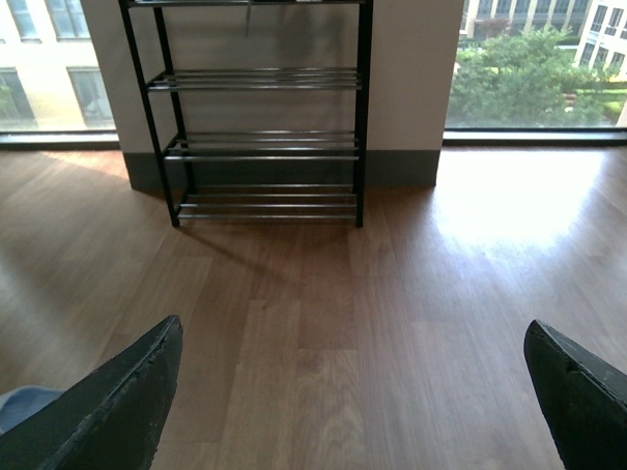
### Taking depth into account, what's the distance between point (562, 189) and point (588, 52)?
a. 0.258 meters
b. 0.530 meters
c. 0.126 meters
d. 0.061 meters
b

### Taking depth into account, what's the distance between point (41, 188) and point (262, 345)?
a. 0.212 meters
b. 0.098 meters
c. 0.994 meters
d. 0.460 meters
c

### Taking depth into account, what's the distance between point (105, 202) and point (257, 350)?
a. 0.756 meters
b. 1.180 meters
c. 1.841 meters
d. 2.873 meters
a

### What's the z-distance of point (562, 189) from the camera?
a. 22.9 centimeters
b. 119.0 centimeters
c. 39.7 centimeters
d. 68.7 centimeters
b

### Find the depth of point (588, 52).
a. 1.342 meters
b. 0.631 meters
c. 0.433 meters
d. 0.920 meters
a

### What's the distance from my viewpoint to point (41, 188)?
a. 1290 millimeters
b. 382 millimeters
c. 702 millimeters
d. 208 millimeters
a

